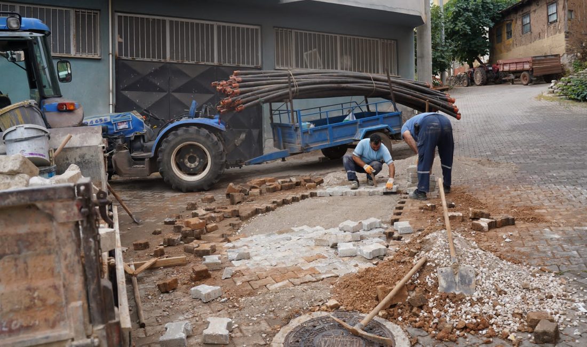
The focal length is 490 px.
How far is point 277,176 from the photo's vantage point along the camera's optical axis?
36.1ft

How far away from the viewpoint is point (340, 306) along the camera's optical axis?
407 centimetres

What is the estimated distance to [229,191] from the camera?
8.48 m

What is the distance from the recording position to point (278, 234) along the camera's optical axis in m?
6.32

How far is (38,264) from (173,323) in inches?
63.6

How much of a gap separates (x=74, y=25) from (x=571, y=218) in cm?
1100

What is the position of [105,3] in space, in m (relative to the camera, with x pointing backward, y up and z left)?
(-11.70, 4.10, 4.52)

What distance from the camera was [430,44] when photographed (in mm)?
16828

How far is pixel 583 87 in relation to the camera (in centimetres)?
1878

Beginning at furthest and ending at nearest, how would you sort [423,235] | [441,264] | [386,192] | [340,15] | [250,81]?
[340,15]
[250,81]
[386,192]
[423,235]
[441,264]

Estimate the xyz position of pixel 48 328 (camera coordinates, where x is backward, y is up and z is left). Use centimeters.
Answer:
(-229, -73, 116)

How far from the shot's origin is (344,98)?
15.1 metres

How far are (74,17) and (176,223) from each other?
720 cm

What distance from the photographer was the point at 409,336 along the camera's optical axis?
11.7 feet

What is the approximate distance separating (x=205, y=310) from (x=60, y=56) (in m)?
9.49

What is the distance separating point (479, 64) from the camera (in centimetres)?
3447

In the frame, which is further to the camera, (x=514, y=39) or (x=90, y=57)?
(x=514, y=39)

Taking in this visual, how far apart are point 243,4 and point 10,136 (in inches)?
375

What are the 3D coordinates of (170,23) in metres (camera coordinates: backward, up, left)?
(-12.60, 3.90, 3.19)

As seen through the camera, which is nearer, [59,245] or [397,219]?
[59,245]

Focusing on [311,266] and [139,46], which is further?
[139,46]

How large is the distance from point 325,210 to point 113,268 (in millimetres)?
4529

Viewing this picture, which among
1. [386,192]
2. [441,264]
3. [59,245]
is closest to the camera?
[59,245]
